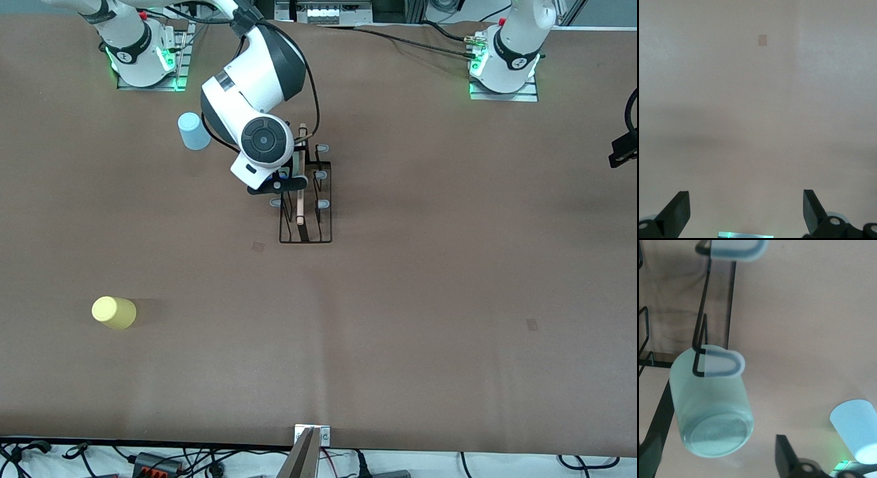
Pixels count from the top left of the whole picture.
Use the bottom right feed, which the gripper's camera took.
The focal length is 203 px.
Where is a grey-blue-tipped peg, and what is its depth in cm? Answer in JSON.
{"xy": [718, 363], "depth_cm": 12.1}
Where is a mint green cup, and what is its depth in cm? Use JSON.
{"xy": [713, 405], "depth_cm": 14.5}
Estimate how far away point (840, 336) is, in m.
0.280
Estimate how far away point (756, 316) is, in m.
0.262
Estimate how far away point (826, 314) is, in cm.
26.0
